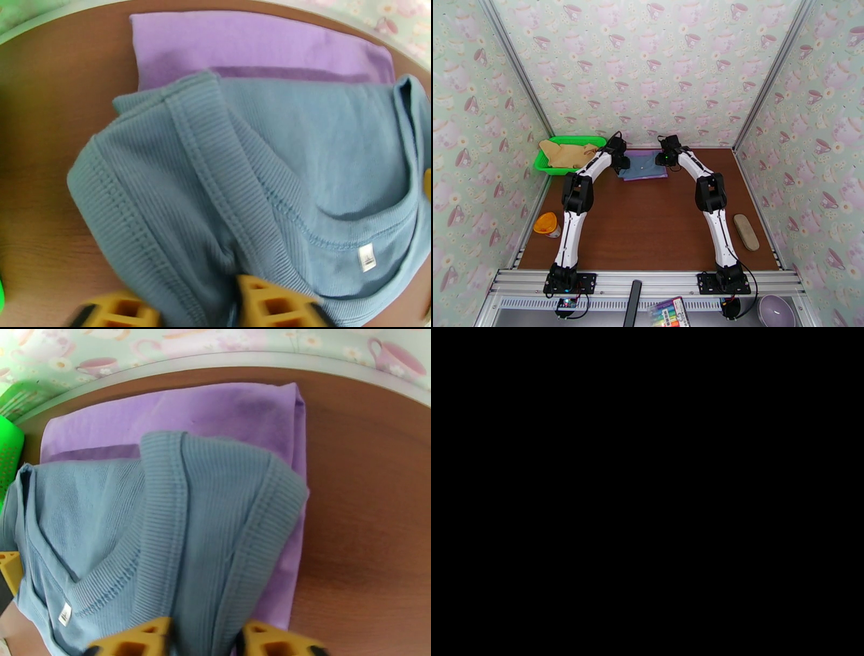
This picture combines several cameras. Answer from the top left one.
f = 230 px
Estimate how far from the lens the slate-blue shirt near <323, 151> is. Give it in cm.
11.4cm
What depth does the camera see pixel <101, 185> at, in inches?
2.8in
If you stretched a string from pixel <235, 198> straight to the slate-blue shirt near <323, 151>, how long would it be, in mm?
66mm
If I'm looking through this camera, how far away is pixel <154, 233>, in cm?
7.0cm
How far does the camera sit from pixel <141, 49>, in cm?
11.1cm
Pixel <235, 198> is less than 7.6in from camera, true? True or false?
true
